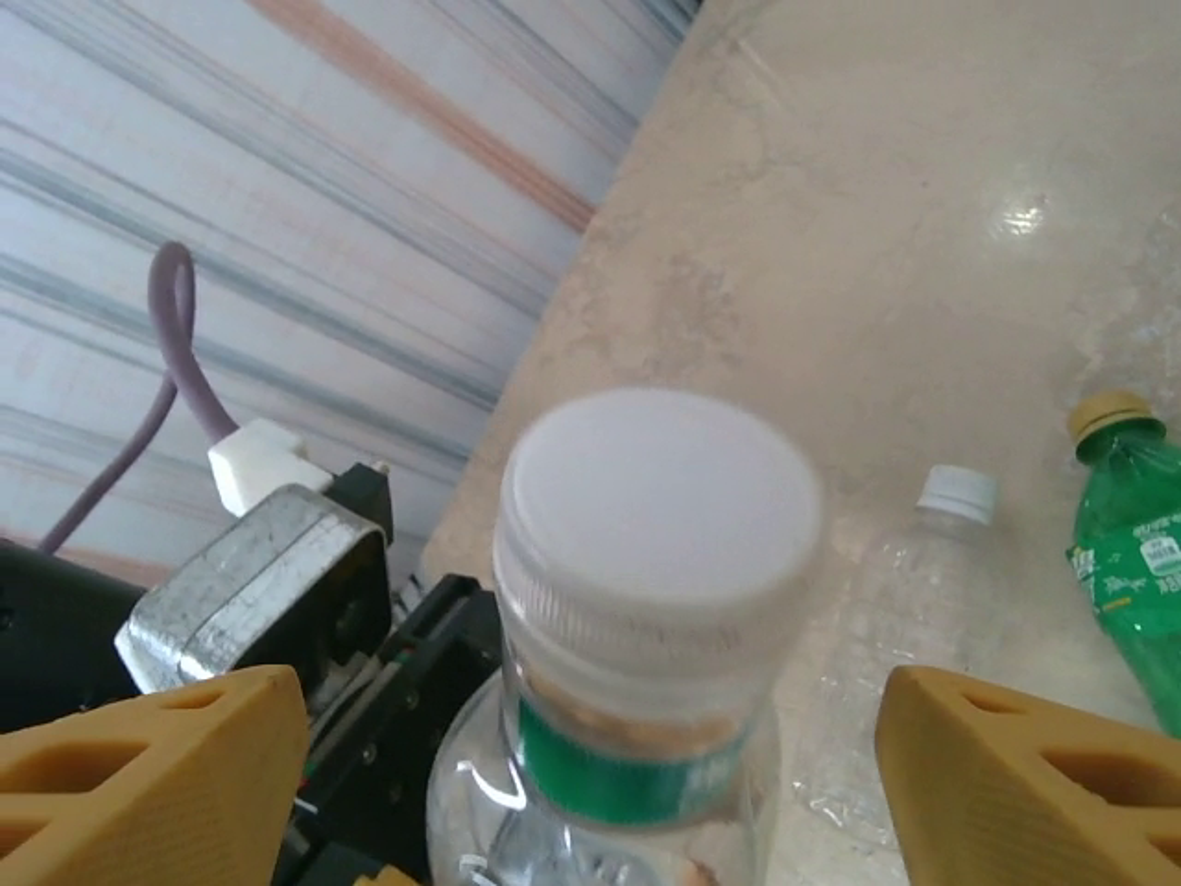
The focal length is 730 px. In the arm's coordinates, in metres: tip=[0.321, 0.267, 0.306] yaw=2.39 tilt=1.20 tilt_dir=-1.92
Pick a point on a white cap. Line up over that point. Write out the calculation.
White cap: pixel (953, 490)
Going straight down, the gripper lands at: (1158, 832)
Gap right in the image ≈ -0.028 m
Gap up in the image ≈ 0.144 m
Image right, in the arm's axes = (cos(yaw), sin(yaw)) = (cos(2.39), sin(2.39)) = (-0.731, 0.683)
Image up, in the arm's axes = (-sin(yaw), cos(yaw)) = (-0.683, -0.731)
Move = gap right × image right + gap up × image up = -0.028 × (-0.731, 0.683) + 0.144 × (-0.683, -0.731) = (-0.078, -0.124) m
Goal = tip + move = (0.321, 0.267) + (-0.078, -0.124) = (0.243, 0.143) m
Distance to move = √((-0.078)² + (-0.124)²) = 0.146 m
Already lined up (within 0.02 m)? 0.146 ≥ 0.02, so no
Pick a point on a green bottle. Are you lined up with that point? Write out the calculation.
Green bottle: pixel (1126, 554)
Going straight down, the gripper lands at: (1158, 832)
Gap right in the image ≈ 0.031 m (as if seen from straight overhead; perspective puts the point's pixel left of the landing spot)
Gap up in the image ≈ 0.087 m
Image right, in the arm's axes = (cos(yaw), sin(yaw)) = (cos(2.39), sin(2.39)) = (-0.731, 0.683)
Image up, in the arm's axes = (-sin(yaw), cos(yaw)) = (-0.683, -0.731)
Move = gap right × image right + gap up × image up = 0.031 × (-0.731, 0.683) + 0.087 × (-0.683, -0.731) = (-0.082, -0.042) m
Goal = tip + move = (0.321, 0.267) + (-0.082, -0.042) = (0.239, 0.225) m
Distance to move = √((-0.082)² + (-0.042)²) = 0.092 m
Lined up (within 0.02 m)? 0.092 ≥ 0.02, so no
